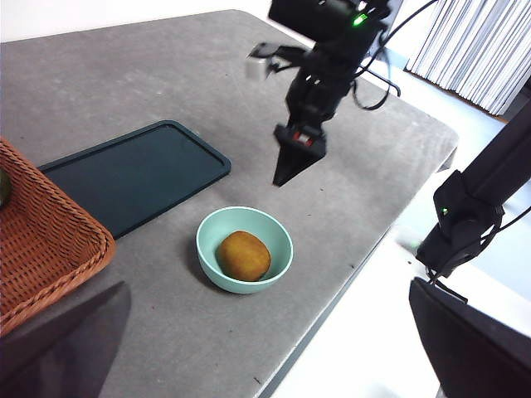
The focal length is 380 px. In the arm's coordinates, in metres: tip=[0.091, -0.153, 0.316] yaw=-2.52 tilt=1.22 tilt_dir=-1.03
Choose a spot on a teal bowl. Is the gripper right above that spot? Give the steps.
Teal bowl: pixel (211, 258)
Where the gripper would land: below the picture
Offset right in the picture ≈ -0.018 m
Offset up in the picture ≈ 0.244 m
Picture right, in the arm's axes = (cos(yaw), sin(yaw)) = (cos(-2.52), sin(-2.52)) = (-0.813, -0.582)
Picture up, in the arm's axes = (-sin(yaw), cos(yaw)) = (0.582, -0.813)
Move = offset right × picture right + offset up × picture up = -0.018 × (-0.813, -0.582) + 0.244 × (0.582, -0.813) = (0.157, -0.188) m
Goal = tip + move = (0.091, -0.153) + (0.157, -0.188) = (0.248, -0.341) m
Length of the move = √(0.157² + (-0.188)²) = 0.245 m
Lined up (within 0.02 m)? 0.245 ≥ 0.02, so no
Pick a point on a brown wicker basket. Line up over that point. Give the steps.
Brown wicker basket: pixel (46, 240)
Where the gripper would land: below the picture
Offset right in the picture ≈ -0.211 m
Offset up in the picture ≈ 0.231 m
Picture right, in the arm's axes = (cos(yaw), sin(yaw)) = (cos(-2.52), sin(-2.52)) = (-0.813, -0.582)
Picture up, in the arm's axes = (-sin(yaw), cos(yaw)) = (0.582, -0.813)
Move = offset right × picture right + offset up × picture up = -0.211 × (-0.813, -0.582) + 0.231 × (0.582, -0.813) = (0.306, -0.065) m
Goal = tip + move = (0.091, -0.153) + (0.306, -0.065) = (0.397, -0.218) m
Length of the move = √(0.306² + (-0.065)²) = 0.313 m
Already lined up (within 0.02 m)? 0.313 ≥ 0.02, so no
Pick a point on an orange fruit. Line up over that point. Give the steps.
Orange fruit: pixel (242, 254)
Where the gripper would land: below the picture
Offset right in the picture ≈ 0.018 m
Offset up in the picture ≈ 0.231 m
Picture right, in the arm's axes = (cos(yaw), sin(yaw)) = (cos(-2.52), sin(-2.52)) = (-0.813, -0.582)
Picture up, in the arm's axes = (-sin(yaw), cos(yaw)) = (0.582, -0.813)
Move = offset right × picture right + offset up × picture up = 0.018 × (-0.813, -0.582) + 0.231 × (0.582, -0.813) = (0.120, -0.198) m
Goal = tip + move = (0.091, -0.153) + (0.120, -0.198) = (0.211, -0.351) m
Length of the move = √(0.120² + (-0.198)²) = 0.232 m
Already lined up (within 0.02 m)? 0.232 ≥ 0.02, so no
